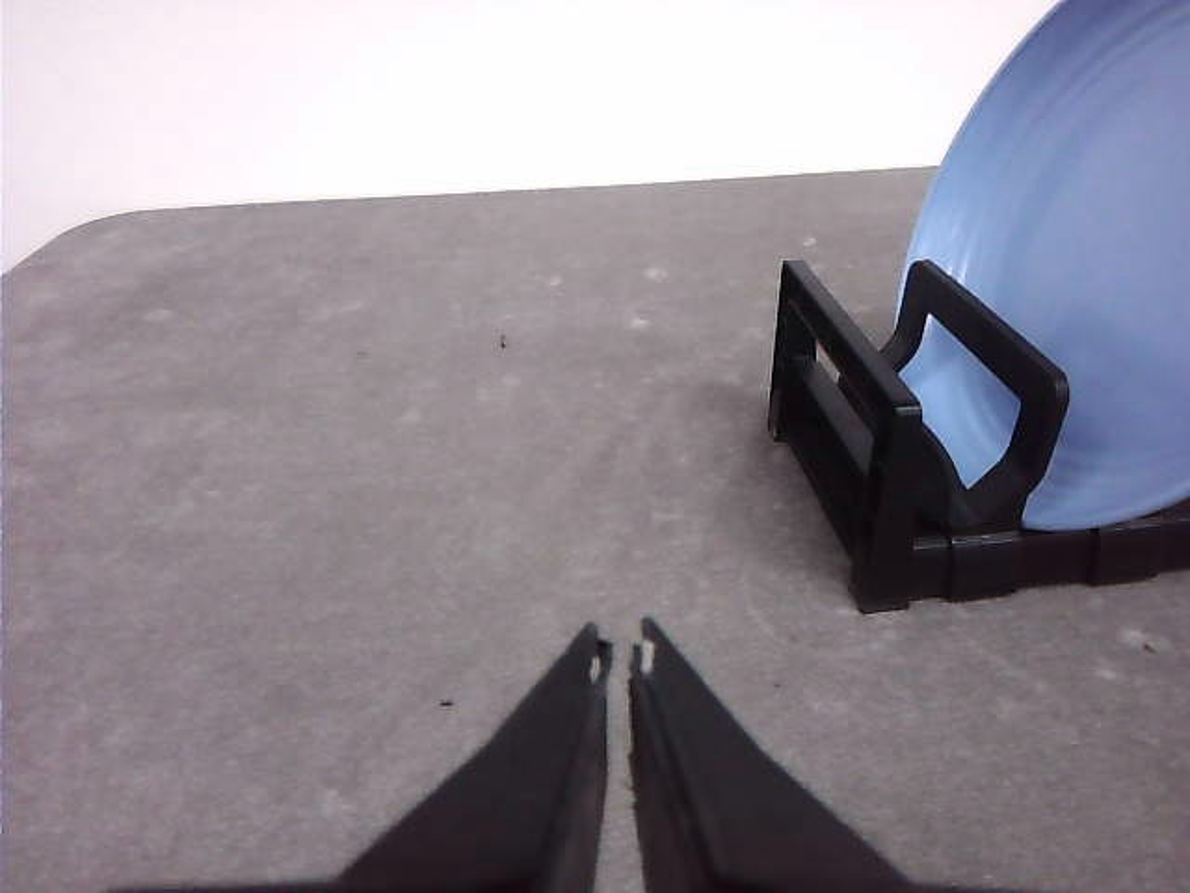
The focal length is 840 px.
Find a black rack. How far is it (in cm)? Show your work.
Position in the image: (923, 534)
Endpoints: (957, 283), (994, 594)
Apparent size = sqrt((994 - 957)^2 + (594 - 283)^2) = 313 px
Physical size ≈ 11.2 cm
Distance from the camera = focal length * physical size / apparent size = 840 * 11.2 / 313 = 30.1 cm
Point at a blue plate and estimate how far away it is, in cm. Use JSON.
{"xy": [1055, 213], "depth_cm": 33.2}
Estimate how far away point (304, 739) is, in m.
0.25
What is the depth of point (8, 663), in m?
0.28
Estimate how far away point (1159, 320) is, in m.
0.28
